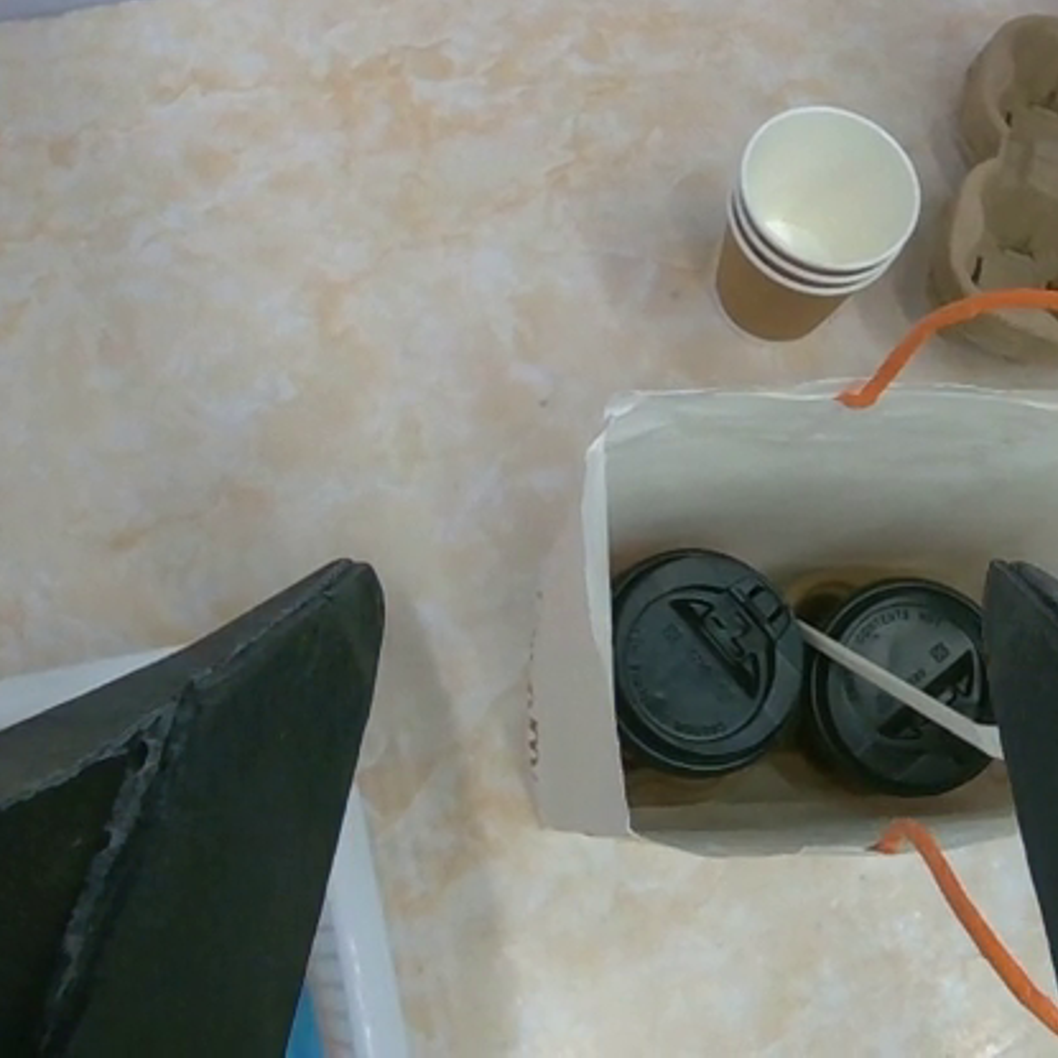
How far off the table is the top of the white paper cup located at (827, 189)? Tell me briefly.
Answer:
It reaches 117 millimeters.
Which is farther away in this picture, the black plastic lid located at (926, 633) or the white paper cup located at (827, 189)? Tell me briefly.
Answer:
The white paper cup is deeper.
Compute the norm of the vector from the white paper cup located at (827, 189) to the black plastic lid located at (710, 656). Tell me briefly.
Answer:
The distance is about 233 millimeters.
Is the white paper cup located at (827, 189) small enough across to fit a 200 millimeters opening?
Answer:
Yep.
